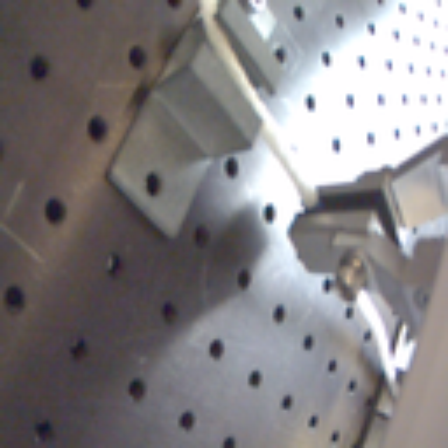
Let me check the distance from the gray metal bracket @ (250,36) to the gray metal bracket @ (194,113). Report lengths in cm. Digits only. 2.6
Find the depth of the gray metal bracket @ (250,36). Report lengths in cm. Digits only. 11.3
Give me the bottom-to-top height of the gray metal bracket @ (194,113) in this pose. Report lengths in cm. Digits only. 2.8
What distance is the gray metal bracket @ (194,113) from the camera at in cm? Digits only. 11.8
